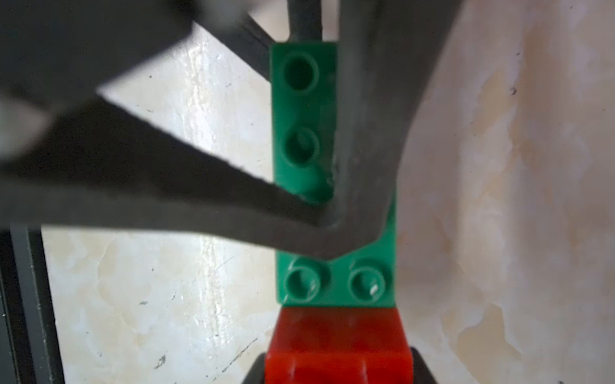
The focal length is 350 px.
Find the difference in distance from the camera, pixel (0, 243) versus pixel (570, 195). (Unit: cm) Tell me briefly. 3.6 cm more distance.
Distance of pixel (228, 323) relative to pixel (427, 239)? (Unit: cm) Tell me briefly. I get 10.5 cm.
distance from camera to pixel (577, 220)? (Unit: cm) Tell me briefly. 15.3 cm.
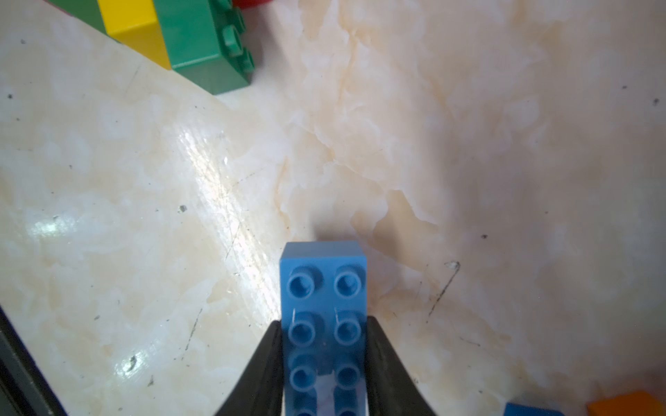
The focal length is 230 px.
Find the difference in distance from the camera, pixel (429, 392) versus pixel (518, 46). (Unit: cm) Tell me briefly. 2.0 cm more distance.
Distance of pixel (337, 178) relative to pixel (273, 165)? (Unit: cm) Tell me briefly. I get 3.3 cm.
distance from camera to pixel (544, 259)? (Unit: cm) Tell me briefly. 12.2 cm.
